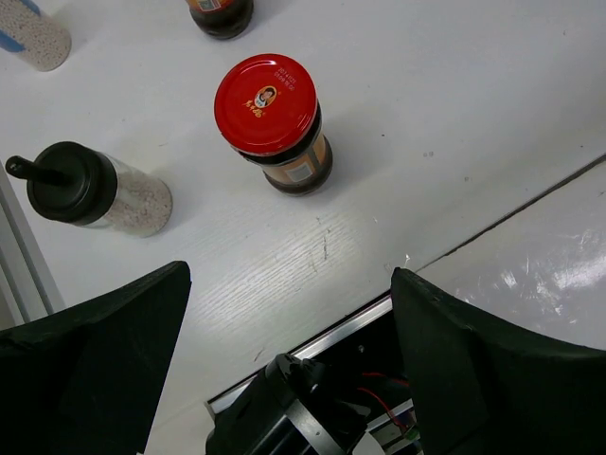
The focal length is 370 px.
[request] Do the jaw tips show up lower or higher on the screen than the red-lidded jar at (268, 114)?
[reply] The jaw tips are lower in the frame.
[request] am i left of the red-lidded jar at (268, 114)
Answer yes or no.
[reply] no
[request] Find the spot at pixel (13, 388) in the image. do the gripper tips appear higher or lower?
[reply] The gripper tips are higher in the image.
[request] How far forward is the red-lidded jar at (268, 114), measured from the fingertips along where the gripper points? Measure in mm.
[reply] 119 millimetres in the pointing direction.
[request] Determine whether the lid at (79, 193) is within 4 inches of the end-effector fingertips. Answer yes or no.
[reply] no
